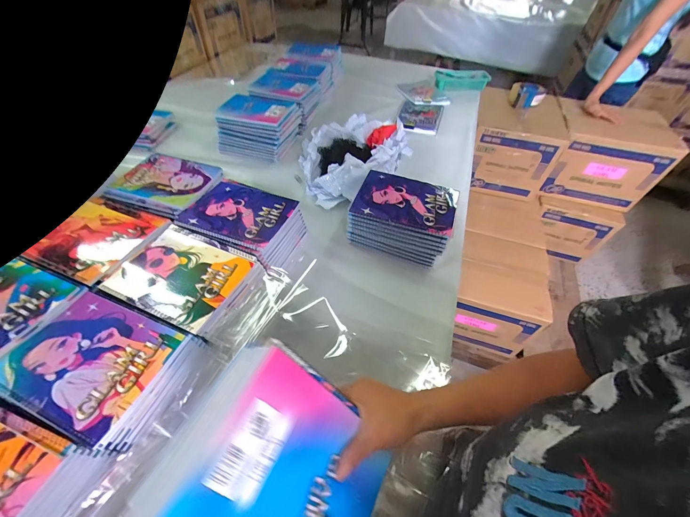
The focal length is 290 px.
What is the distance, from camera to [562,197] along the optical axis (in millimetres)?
1275

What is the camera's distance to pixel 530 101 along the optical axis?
1.156 m

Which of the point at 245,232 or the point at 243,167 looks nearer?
the point at 245,232

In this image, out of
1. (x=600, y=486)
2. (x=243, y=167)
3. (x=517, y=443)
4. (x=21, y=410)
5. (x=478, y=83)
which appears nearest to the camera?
(x=600, y=486)

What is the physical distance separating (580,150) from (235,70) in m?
1.699

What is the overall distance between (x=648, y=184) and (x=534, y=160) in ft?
1.515

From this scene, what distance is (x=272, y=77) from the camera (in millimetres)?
984

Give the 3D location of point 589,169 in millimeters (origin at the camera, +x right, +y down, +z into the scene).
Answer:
(977, -356, 1160)

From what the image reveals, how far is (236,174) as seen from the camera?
0.858 metres

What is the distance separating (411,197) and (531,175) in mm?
905

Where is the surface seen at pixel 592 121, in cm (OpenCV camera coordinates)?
(97.1, -53.5, 113.7)

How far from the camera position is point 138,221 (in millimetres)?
564

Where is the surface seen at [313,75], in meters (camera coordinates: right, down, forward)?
(-0.111, -0.636, 1.010)

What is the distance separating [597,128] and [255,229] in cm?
136.0

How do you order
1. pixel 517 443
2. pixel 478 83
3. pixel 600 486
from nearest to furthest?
pixel 600 486, pixel 517 443, pixel 478 83

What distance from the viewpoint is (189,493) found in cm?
20.0

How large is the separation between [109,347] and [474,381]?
0.478 meters

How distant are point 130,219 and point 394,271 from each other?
1.758ft

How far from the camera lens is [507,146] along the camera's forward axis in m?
1.129

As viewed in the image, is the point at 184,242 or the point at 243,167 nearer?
the point at 184,242

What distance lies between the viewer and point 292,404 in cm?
25.6

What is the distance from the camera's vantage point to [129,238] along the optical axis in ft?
1.745

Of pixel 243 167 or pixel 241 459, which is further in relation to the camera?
pixel 243 167
